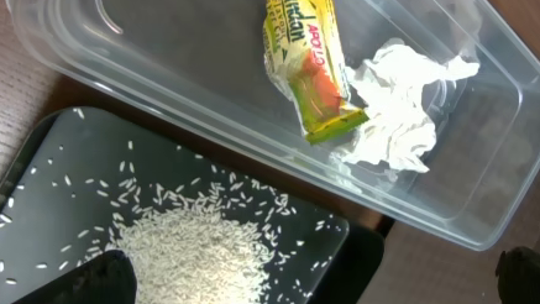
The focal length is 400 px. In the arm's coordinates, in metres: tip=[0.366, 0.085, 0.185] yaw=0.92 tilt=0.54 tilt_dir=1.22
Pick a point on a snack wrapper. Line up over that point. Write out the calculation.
Snack wrapper: at (305, 64)
Going straight down, the gripper lands at: (165, 104)
Error right in the image ~ 0.089 m
Error up in the image ~ 0.020 m
Image right, in the arm's axes = (cos(yaw), sin(yaw)) = (cos(0.92), sin(0.92)) = (0.606, 0.796)
Image up, in the arm's axes = (-sin(yaw), cos(yaw)) = (-0.796, 0.606)
Move = error right * image right + error up * image up = 0.089 * (0.606, 0.796) + 0.020 * (-0.796, 0.606) = (0.038, 0.083) m
Target = tip + move = (0.366, 0.085) + (0.038, 0.083) = (0.404, 0.168) m
Distance to move = sqrt(0.038**2 + 0.083**2) = 0.091 m
Lined up to begin with (within 0.02 m)? 0.091 >= 0.02, so no
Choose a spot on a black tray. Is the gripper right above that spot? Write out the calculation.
Black tray: at (75, 147)
Going straight down, the gripper lands at: (165, 104)
Error right in the image ~ -0.052 m
Error up in the image ~ -0.022 m
Image right, in the arm's axes = (cos(yaw), sin(yaw)) = (cos(0.92), sin(0.92)) = (0.606, 0.796)
Image up, in the arm's axes = (-sin(yaw), cos(yaw)) = (-0.796, 0.606)
Move = error right * image right + error up * image up = -0.052 * (0.606, 0.796) + (-0.022) * (-0.796, 0.606) = (-0.014, -0.055) m
Target = tip + move = (0.366, 0.085) + (-0.014, -0.055) = (0.352, 0.030) m
Distance to move = sqrt((-0.014)**2 + (-0.055)**2) = 0.057 m
Lined up (within 0.02 m)? 0.057 >= 0.02, so no
